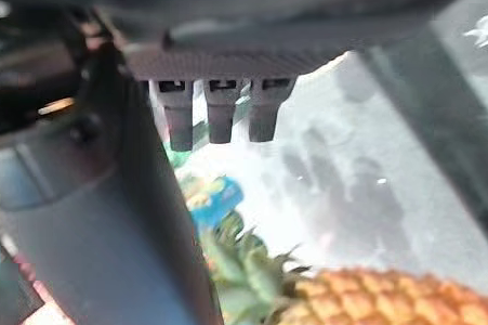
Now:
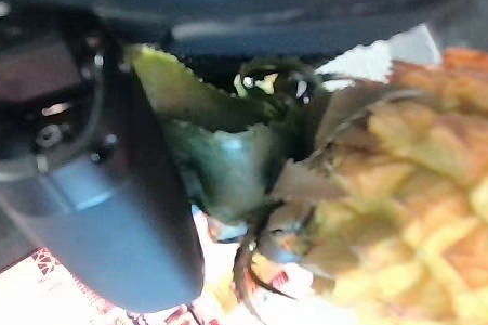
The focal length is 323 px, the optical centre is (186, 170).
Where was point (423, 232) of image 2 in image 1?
moved
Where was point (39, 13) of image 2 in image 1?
on the gripper
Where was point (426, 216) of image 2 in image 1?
moved
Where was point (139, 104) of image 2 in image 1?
on the gripper
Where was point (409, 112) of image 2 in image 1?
moved
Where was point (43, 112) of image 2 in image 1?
on the gripper
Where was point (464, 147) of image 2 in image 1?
moved
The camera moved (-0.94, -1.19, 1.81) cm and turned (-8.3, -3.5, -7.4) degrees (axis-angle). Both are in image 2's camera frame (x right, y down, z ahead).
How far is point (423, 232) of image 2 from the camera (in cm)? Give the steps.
In image 1: it moved, so can't triangulate
Depth by eye ≈ 7.8 cm
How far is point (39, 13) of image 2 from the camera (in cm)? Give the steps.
In image 1: it moves with the camera, so can't triangulate
Depth by eye ≈ 5.1 cm
